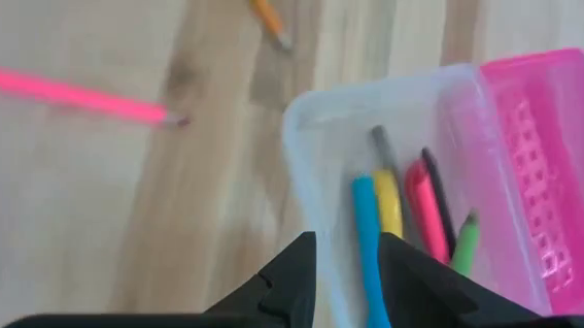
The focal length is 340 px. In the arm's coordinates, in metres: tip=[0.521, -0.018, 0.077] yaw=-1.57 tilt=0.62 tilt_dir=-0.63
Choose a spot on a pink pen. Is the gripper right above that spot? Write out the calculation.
Pink pen: pixel (48, 91)
Where the gripper would land: (275, 239)
Offset right in the image ~ -0.109 m
Offset up in the image ~ 0.067 m
Image right, in the arm's axes = (cos(yaw), sin(yaw)) = (cos(-1.57), sin(-1.57)) = (0.001, -1.000)
Image up, in the arm's axes = (-sin(yaw), cos(yaw)) = (1.000, 0.001)
Move = offset right * image right + offset up * image up = -0.109 * (0.001, -1.000) + 0.067 * (1.000, 0.001) = (0.067, 0.109) m
New position = tip + move = (0.521, -0.018) + (0.067, 0.109) = (0.588, 0.091) m
Length of the move = sqrt(0.067**2 + 0.109**2) = 0.128 m
Lined up (within 0.02 m)? 0.128 >= 0.02, so no
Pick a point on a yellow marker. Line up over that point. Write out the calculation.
Yellow marker: pixel (387, 194)
Where the gripper would land: (275, 239)
Offset right in the image ~ 0.063 m
Offset up in the image ~ 0.026 m
Image right, in the arm's axes = (cos(yaw), sin(yaw)) = (cos(-1.57), sin(-1.57)) = (0.001, -1.000)
Image up, in the arm's axes = (-sin(yaw), cos(yaw)) = (1.000, 0.001)
Move = offset right * image right + offset up * image up = 0.063 * (0.001, -1.000) + 0.026 * (1.000, 0.001) = (0.026, -0.063) m
New position = tip + move = (0.521, -0.018) + (0.026, -0.063) = (0.547, -0.081) m
Length of the move = sqrt(0.026**2 + (-0.063)**2) = 0.068 m
Lined up already (within 0.02 m)? 0.068 >= 0.02, so no
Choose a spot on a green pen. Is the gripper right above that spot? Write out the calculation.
Green pen: pixel (470, 232)
Where the gripper would land: (275, 239)
Offset right in the image ~ 0.125 m
Offset up in the image ~ 0.004 m
Image right, in the arm's axes = (cos(yaw), sin(yaw)) = (cos(-1.57), sin(-1.57)) = (0.001, -1.000)
Image up, in the arm's axes = (-sin(yaw), cos(yaw)) = (1.000, 0.001)
Move = offset right * image right + offset up * image up = 0.125 * (0.001, -1.000) + 0.004 * (1.000, 0.001) = (0.004, -0.125) m
New position = tip + move = (0.521, -0.018) + (0.004, -0.125) = (0.525, -0.143) m
Length of the move = sqrt(0.004**2 + (-0.125)**2) = 0.125 m
Lined up (within 0.02 m)? 0.125 >= 0.02, so no
